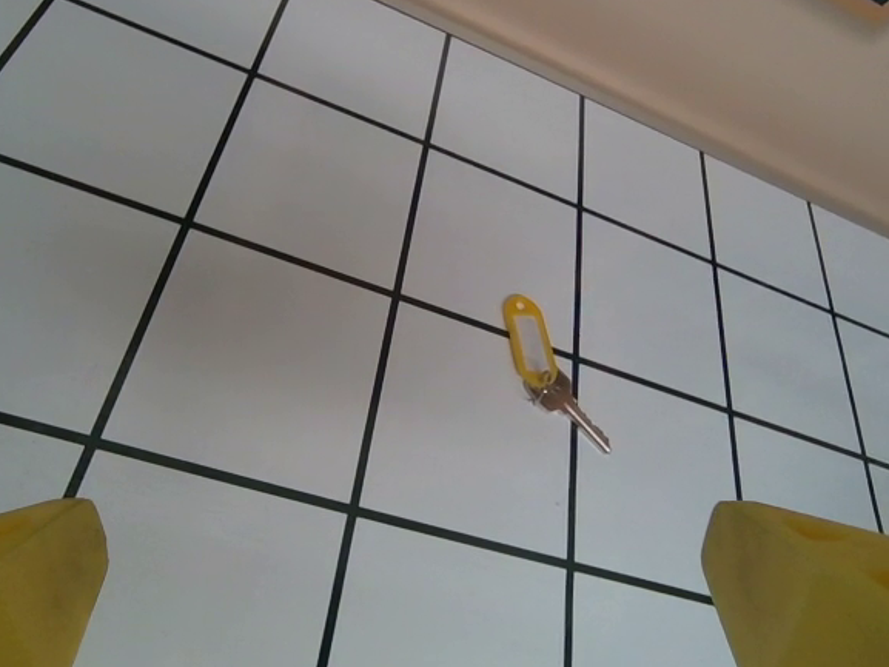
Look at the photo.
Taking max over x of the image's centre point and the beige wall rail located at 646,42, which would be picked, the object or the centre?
The object.
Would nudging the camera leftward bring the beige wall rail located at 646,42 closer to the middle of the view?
No.
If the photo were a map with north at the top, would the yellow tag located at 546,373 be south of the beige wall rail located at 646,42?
Yes.
